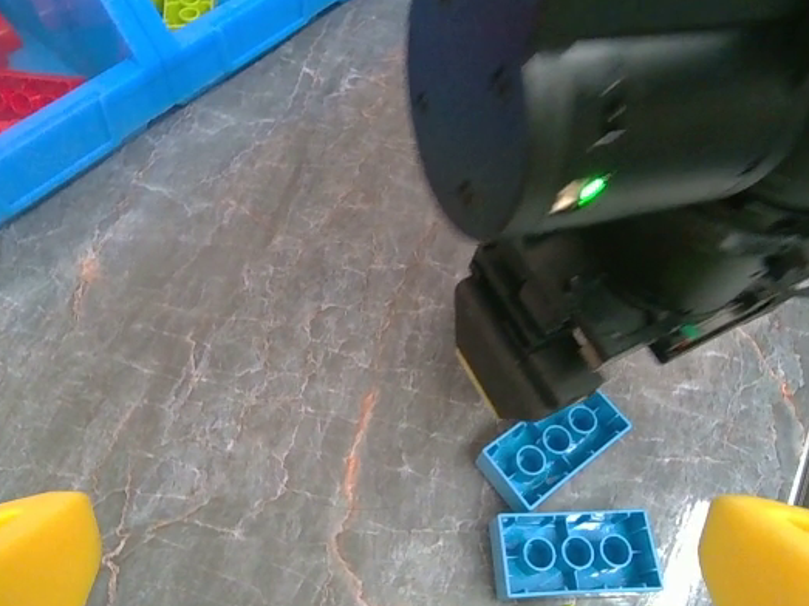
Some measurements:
How far to go forward till I'm level with the blue container @ (85, 20) (inches)? Round it. Don't use digits.
Answer: Twelve inches.
sideways and vertical correction to aim the gripper at the blue brick @ (563, 554) (inches)? Round it. Don't use digits.
Answer: Right: three inches, down: five inches.
The blue container @ (85, 20) — how much sideways and how much up or down to line up (inches)? Round it. Don't use digits.
Answer: Left: seven inches, up: three inches.
How much farther forward along the tool axis is the blue brick @ (563, 554) than the fingertips (inches)? Round it. Don't use digits.
Answer: Four inches.
